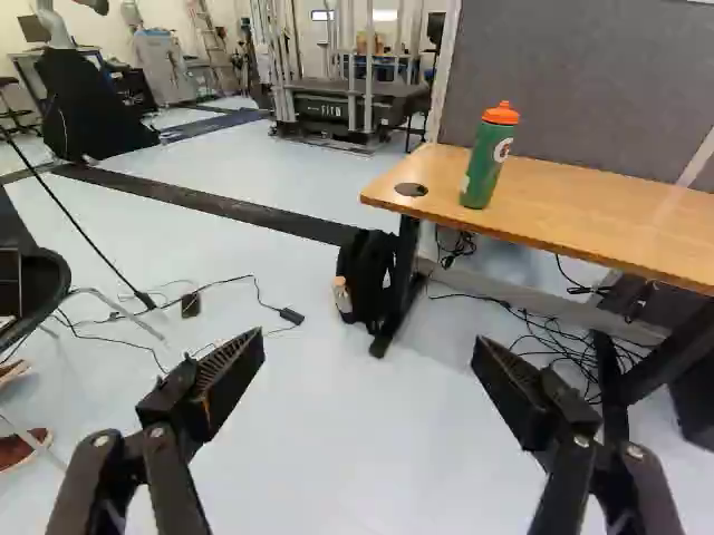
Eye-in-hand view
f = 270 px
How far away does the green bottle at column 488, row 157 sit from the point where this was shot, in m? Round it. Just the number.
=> 0.6
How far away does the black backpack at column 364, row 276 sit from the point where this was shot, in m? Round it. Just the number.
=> 1.1
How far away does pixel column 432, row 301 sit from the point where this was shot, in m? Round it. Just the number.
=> 1.4
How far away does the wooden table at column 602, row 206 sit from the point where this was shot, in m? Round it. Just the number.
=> 0.7
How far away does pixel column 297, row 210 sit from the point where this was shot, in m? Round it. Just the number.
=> 2.0
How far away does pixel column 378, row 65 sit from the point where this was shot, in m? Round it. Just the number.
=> 4.6
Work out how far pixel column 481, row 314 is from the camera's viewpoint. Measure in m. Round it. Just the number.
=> 1.3
